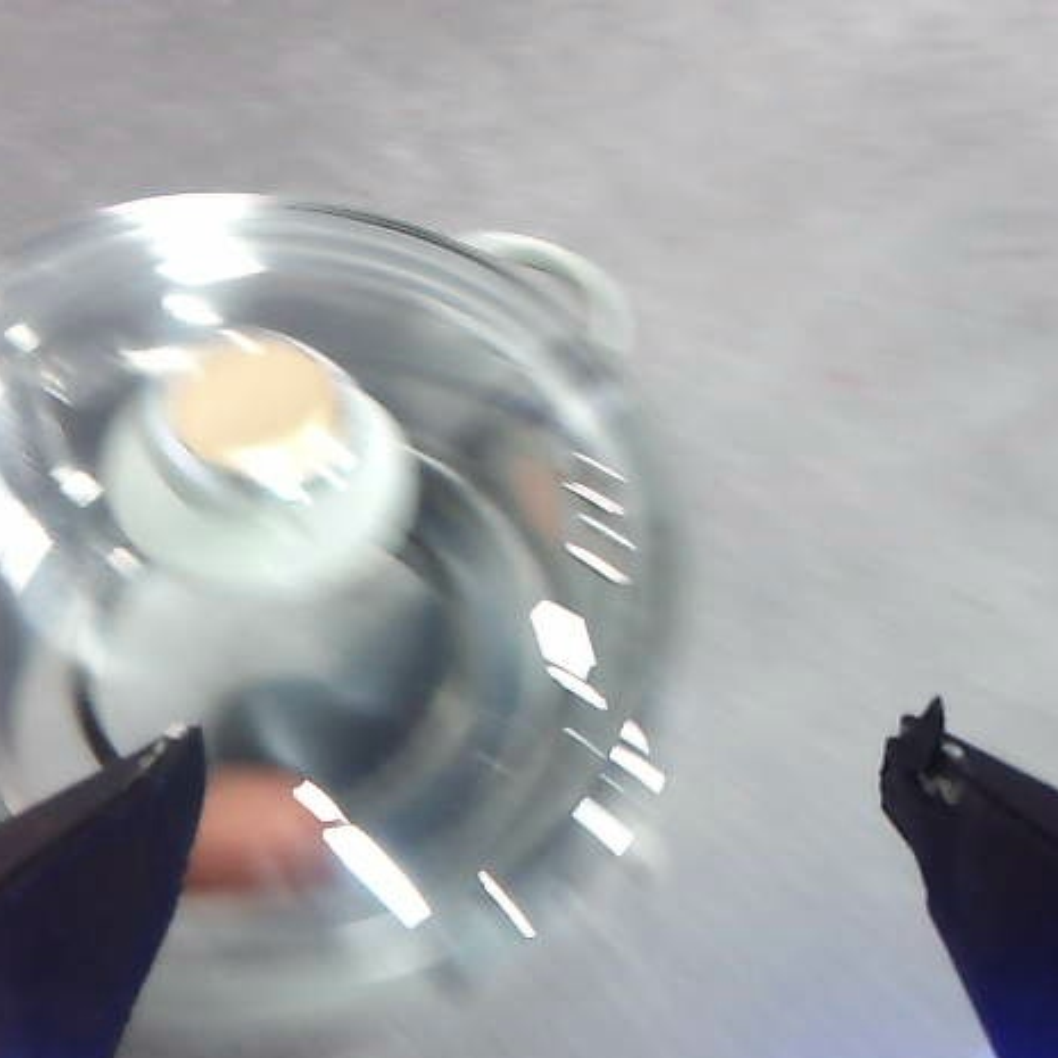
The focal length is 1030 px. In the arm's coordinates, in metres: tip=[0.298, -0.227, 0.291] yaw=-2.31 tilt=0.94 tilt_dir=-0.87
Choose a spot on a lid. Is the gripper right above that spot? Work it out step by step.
Lid: at (267, 472)
Spot straight below the gripper: (414, 1043)
Offset right in the picture: about -0.053 m
Offset up in the picture: about 0.098 m
Picture right, in the arm's axes = (cos(yaw), sin(yaw)) = (cos(-2.31), sin(-2.31)) = (-0.674, -0.739)
Picture up, in the arm's axes = (-sin(yaw), cos(yaw)) = (0.739, -0.674)
Move = offset right * picture right + offset up * picture up = -0.053 * (-0.674, -0.739) + 0.098 * (0.739, -0.674) = (0.108, -0.027) m
Target = tip + move = (0.298, -0.227) + (0.108, -0.027) = (0.406, -0.254) m
Distance to move = sqrt(0.108^2 + (-0.027)^2) = 0.111 m
Lined up (within 0.02 m)? 0.111 >= 0.02, so no
